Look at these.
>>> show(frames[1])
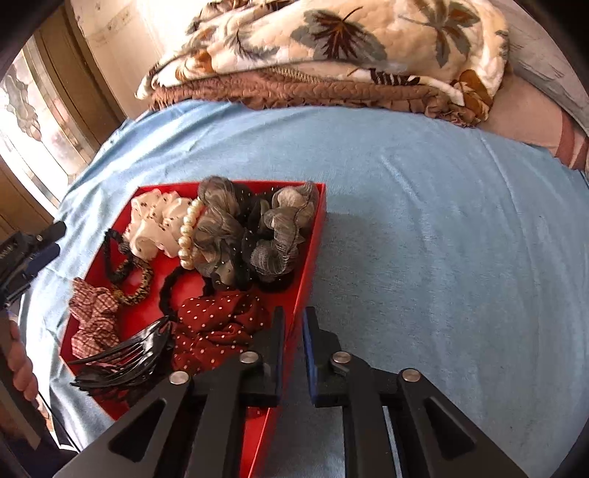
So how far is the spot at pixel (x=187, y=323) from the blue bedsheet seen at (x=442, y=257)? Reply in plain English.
I'd say 8.1 inches.
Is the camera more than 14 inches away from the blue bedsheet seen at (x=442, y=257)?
no
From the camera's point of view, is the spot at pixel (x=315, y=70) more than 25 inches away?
no
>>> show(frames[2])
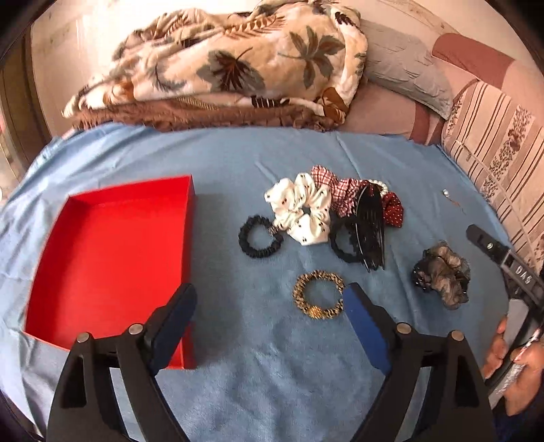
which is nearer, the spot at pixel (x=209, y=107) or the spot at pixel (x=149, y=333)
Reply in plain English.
The closer one is the spot at pixel (x=149, y=333).
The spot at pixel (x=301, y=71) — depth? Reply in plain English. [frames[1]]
It's 11.7 inches away.
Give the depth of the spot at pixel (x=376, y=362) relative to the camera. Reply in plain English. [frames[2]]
About 2.4 inches.
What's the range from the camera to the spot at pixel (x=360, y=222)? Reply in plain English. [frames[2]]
Its depth is about 9.4 inches.
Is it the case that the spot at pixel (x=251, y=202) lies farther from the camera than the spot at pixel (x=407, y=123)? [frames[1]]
no
